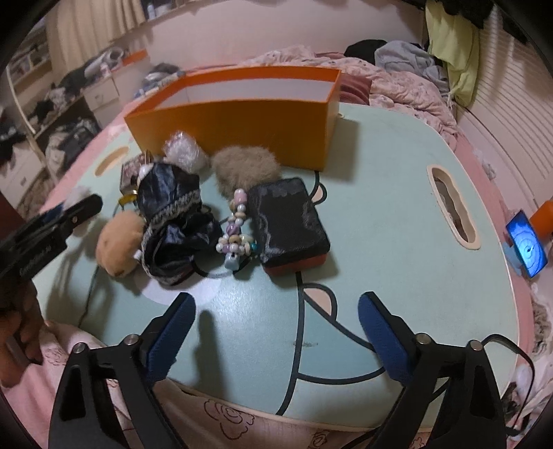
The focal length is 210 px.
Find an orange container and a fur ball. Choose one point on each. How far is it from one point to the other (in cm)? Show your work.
Orange container: pixel (283, 110), depth ≈ 13.7 cm
Fur ball: pixel (241, 167), depth ≈ 14.6 cm
Offset across the image ≈ 5.3 cm
Depth offset = 14.6 - 13.7 = 0.9 cm
Distance = √(offset across the image² + depth offset²) = √(5.3² + 0.9²) = 5.4 cm
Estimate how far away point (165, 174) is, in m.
0.129
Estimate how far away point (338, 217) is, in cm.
15.3
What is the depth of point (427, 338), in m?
0.060
